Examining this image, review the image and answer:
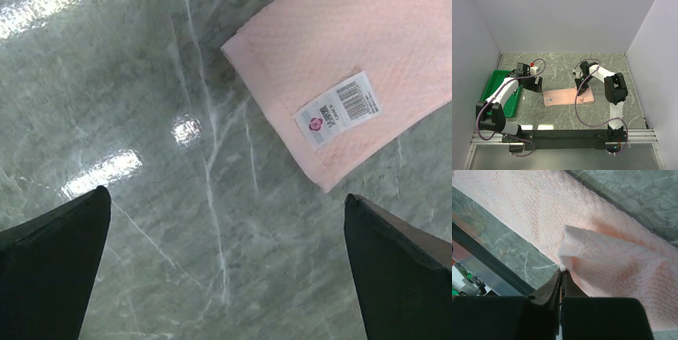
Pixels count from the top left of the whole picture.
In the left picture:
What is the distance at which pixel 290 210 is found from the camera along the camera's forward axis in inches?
10.93

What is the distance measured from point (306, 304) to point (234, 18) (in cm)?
21.4

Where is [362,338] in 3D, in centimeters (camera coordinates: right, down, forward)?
(11.4, 13.9, 33.9)

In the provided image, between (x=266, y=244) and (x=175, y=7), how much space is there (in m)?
0.164

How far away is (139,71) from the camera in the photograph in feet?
0.735

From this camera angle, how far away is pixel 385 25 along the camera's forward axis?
23.6cm

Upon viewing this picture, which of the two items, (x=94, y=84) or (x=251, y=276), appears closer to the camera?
(x=94, y=84)

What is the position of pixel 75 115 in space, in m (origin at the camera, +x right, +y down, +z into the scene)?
(-0.083, -0.030, 0.227)

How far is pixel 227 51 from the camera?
21.9cm

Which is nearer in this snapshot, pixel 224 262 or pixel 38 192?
pixel 38 192

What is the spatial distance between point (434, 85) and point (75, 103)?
0.219m

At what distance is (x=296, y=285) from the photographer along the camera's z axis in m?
0.303

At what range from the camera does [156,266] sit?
0.898ft

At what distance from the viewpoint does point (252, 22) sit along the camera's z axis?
8.67 inches

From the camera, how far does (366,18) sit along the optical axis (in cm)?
23.3

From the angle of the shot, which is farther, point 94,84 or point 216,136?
point 216,136

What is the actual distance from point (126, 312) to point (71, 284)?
17.6 centimetres
